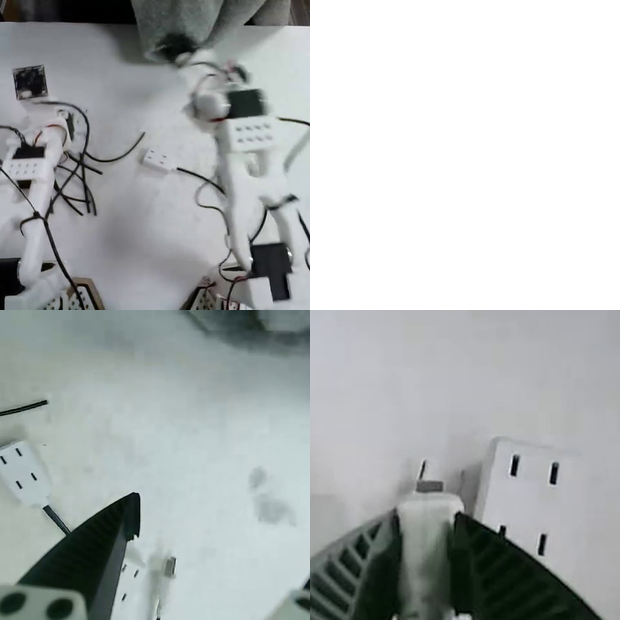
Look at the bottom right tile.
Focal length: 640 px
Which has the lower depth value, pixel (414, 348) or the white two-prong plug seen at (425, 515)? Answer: The white two-prong plug seen at (425, 515)
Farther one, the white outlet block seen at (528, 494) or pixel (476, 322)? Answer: Pixel (476, 322)
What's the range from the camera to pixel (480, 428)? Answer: Approx. 20.8 cm
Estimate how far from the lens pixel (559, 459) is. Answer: Approx. 19.0 cm
